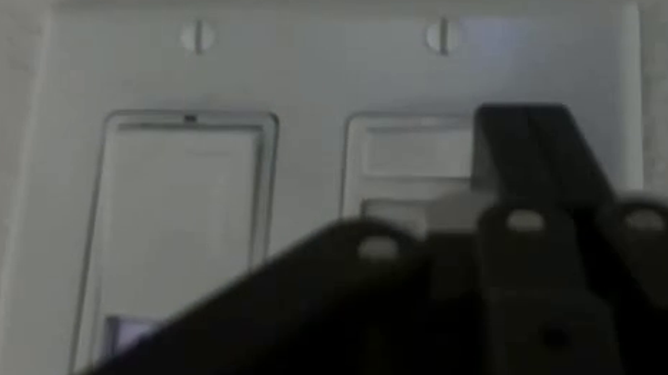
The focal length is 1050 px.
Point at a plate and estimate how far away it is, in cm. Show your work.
Pixel: (315, 65)
Edge pixels: (12, 218), (611, 3)
Apparent size = √((611 - 12)² + (218 - 3)²) = 636 px
Physical size ≈ 11.7 cm
Distance from the camera = focal length · physical size / apparent size = 1050 · 11.7 / 636 = 19.3 cm
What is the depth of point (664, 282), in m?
0.114
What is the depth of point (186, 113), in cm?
19.4
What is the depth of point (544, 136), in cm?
15.3
